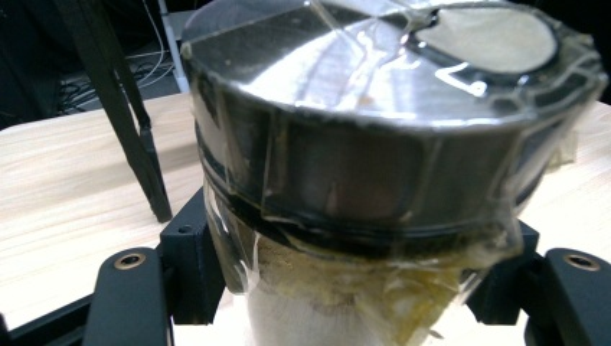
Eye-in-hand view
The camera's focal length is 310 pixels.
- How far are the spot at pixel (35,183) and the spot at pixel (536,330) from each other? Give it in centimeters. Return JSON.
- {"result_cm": 41.6}
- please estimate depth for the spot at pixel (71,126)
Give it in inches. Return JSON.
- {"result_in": 16.3}
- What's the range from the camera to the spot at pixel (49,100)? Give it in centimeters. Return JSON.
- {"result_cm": 162.9}
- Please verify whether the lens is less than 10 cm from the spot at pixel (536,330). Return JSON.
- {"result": true}
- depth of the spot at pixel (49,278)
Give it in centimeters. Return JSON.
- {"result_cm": 23.5}
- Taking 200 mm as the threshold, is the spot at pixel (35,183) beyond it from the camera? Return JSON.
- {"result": true}
